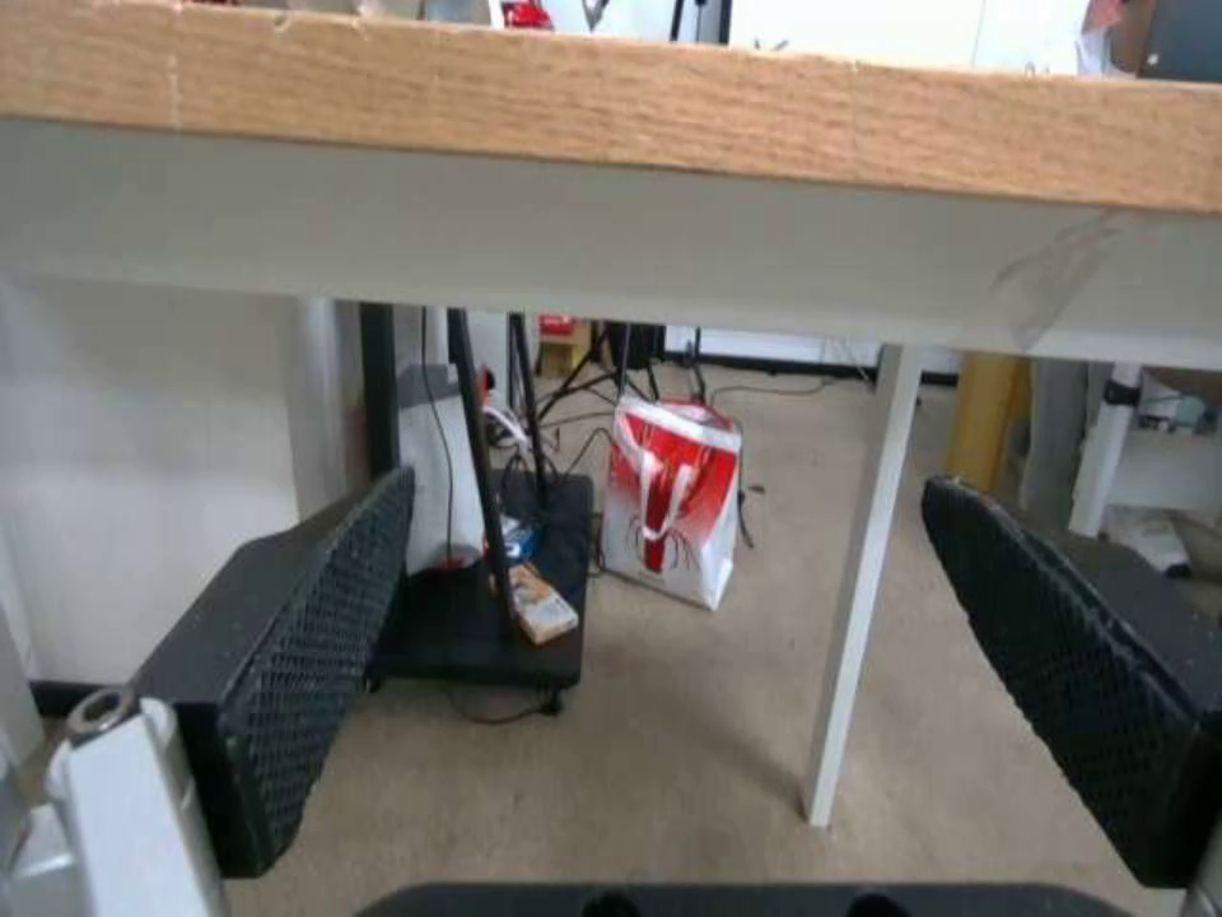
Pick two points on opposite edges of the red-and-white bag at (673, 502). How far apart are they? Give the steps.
True size: about 29.3 cm
Opposite edges: (606, 495), (737, 509)
Apparent size = sqrt((737 - 606)^2 + (509 - 495)^2) = 132 px
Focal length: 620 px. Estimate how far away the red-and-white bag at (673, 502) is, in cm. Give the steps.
Distance = focal length * true size / apparent size = 620 * 29.3 / 132 = 137.6 cm
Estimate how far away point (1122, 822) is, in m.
0.080
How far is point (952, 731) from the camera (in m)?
1.137
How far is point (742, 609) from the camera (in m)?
1.402
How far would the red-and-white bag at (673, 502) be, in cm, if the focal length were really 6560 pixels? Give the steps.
Distance = focal length * true size / apparent size = 6560 * 29.3 / 132 = 1456.1 cm
